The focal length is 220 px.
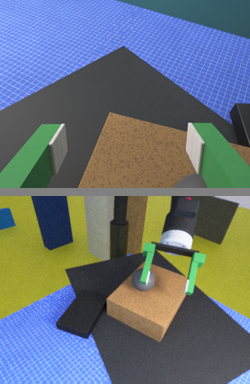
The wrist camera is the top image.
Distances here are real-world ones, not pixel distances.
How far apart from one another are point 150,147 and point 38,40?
0.996 feet

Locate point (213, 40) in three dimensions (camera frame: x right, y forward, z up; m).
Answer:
(0.164, 0.402, 0.098)

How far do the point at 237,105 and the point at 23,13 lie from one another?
0.43 meters

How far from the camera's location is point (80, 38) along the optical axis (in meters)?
0.40

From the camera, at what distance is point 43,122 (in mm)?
278

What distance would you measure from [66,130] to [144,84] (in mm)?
130

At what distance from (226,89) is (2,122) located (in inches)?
12.44

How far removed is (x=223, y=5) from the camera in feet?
1.67

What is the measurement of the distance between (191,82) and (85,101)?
0.532 feet

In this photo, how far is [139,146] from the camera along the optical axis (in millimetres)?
197

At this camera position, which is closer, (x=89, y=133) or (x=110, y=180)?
(x=110, y=180)

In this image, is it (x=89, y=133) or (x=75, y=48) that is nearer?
(x=89, y=133)

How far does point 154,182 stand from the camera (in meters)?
0.18

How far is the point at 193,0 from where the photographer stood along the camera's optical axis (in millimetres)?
534

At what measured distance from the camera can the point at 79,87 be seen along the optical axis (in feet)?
1.05

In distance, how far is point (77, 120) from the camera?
28.1 cm

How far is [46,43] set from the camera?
390 mm

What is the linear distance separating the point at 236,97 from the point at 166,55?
5.11 inches

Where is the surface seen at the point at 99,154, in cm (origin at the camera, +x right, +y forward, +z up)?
(-2.3, 19.1, -5.3)

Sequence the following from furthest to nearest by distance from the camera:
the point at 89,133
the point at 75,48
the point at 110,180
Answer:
the point at 75,48, the point at 89,133, the point at 110,180

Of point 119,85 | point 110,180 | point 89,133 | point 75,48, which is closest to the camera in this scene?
point 110,180

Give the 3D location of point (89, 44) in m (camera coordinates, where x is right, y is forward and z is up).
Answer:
(-0.064, 0.389, 0.088)

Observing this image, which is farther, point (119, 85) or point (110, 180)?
point (119, 85)
